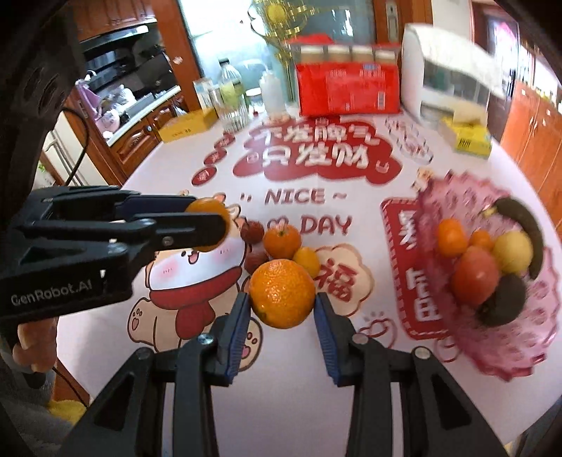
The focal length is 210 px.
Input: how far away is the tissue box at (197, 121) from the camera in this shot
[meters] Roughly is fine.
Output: 0.54 meters.
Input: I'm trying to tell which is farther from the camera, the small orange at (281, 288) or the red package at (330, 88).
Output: The red package.
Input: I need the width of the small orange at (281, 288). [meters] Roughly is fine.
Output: 0.03 meters.
